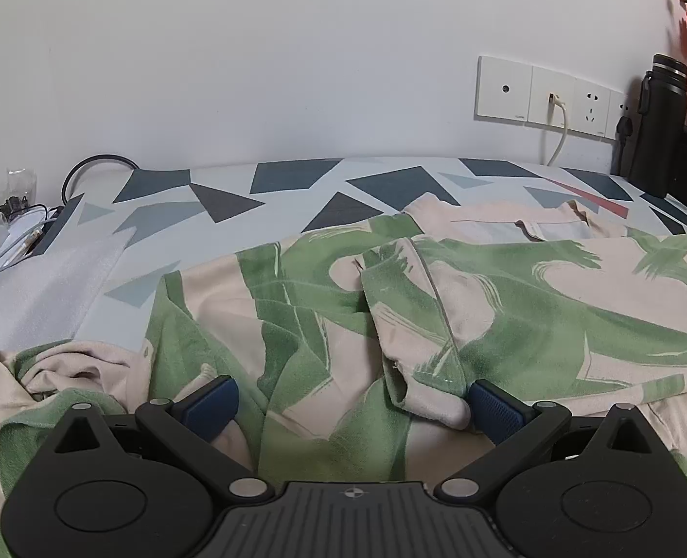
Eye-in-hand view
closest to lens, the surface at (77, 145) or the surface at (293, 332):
the surface at (293, 332)
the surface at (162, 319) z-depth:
0.166 meters
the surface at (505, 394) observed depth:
0.114 meters
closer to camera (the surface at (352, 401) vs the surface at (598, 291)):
the surface at (352, 401)
